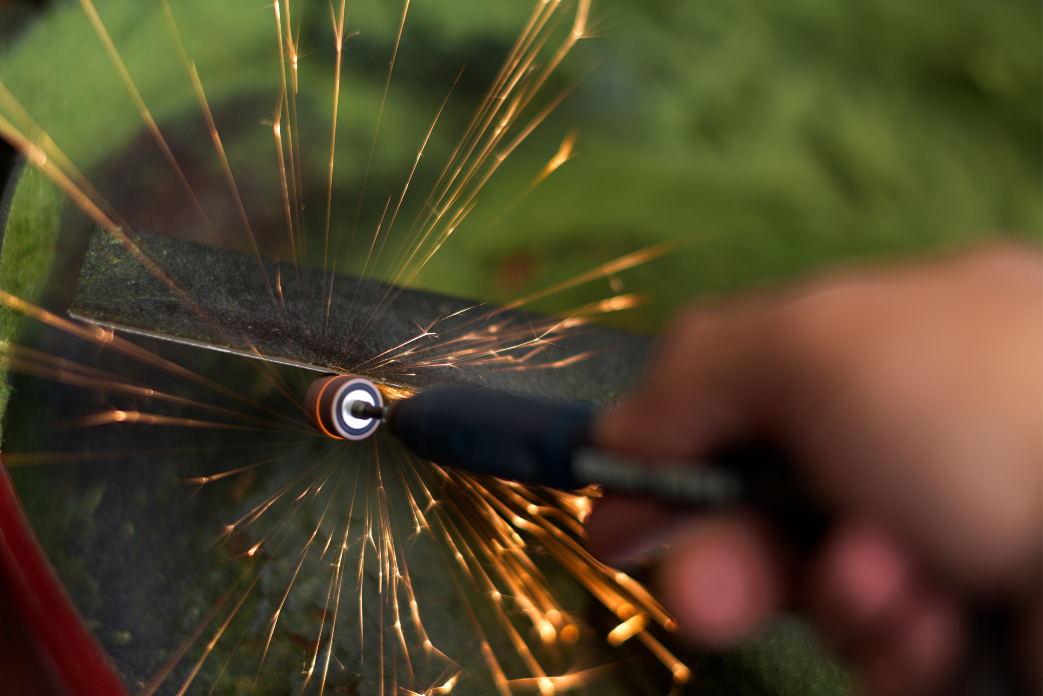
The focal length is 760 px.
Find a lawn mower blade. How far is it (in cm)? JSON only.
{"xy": [332, 321], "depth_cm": 18.9}
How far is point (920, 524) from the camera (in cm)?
9.7
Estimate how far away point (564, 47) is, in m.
0.280
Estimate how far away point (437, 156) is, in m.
0.272
